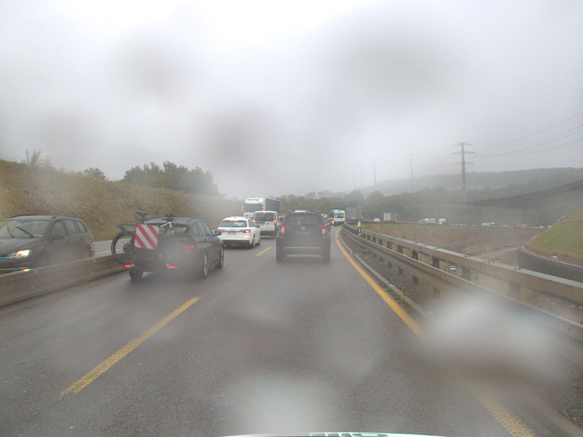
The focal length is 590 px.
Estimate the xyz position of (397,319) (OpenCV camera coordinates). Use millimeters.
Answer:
(1564, 1421, 8661)

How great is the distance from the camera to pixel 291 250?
61.5 ft

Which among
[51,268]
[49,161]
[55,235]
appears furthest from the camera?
[49,161]

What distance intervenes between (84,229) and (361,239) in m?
14.2

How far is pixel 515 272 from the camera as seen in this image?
21.3 ft

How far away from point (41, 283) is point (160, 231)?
2.62 metres

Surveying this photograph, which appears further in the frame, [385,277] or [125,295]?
[385,277]

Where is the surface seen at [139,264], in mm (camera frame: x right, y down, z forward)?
(-3230, 939, 12652)

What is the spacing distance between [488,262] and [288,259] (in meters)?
13.1

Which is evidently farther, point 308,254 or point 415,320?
point 308,254

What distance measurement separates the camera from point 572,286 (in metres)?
5.09

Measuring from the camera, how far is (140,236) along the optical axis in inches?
497

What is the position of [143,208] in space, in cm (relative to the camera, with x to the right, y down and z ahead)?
(-1784, -116, 7143)

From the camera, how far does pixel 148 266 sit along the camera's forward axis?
12570 millimetres

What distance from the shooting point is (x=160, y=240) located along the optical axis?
1268 centimetres

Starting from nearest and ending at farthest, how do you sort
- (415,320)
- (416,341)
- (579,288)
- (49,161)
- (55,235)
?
(579,288) < (416,341) < (415,320) < (55,235) < (49,161)

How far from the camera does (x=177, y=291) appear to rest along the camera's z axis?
1287 centimetres

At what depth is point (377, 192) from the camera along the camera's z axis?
24191mm

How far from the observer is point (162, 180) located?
12.7m

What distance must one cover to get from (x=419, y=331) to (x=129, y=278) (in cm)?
696

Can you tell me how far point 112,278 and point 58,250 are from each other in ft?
7.27

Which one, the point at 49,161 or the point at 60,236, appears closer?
the point at 60,236

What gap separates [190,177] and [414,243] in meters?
5.08
